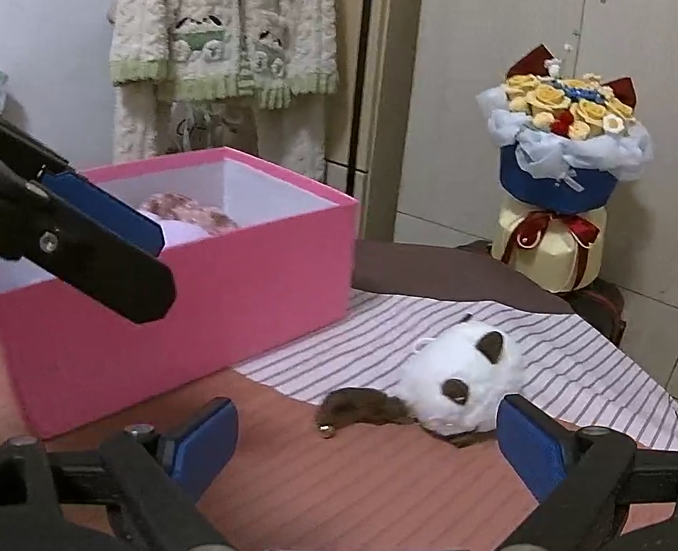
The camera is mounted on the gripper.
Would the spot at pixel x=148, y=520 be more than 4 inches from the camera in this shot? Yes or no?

no

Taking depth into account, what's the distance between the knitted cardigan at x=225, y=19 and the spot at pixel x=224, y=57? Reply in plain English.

Measured point to point, the knitted cardigan at x=225, y=19 and the spot at pixel x=224, y=57 are 3.4 inches apart.

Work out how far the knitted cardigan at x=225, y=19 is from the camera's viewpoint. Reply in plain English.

The distance from the camera to the knitted cardigan at x=225, y=19 is 41.8 inches.

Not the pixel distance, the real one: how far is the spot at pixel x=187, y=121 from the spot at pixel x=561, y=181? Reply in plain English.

A straight line from the spot at pixel x=187, y=121 to the spot at pixel x=561, y=181 would be 50.9 inches long.

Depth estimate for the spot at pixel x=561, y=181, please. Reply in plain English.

The photo places the spot at pixel x=561, y=181 at a depth of 28.6 inches.

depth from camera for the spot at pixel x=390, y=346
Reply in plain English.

The distance from the camera to the spot at pixel x=390, y=346 comes out to 17.1 inches.

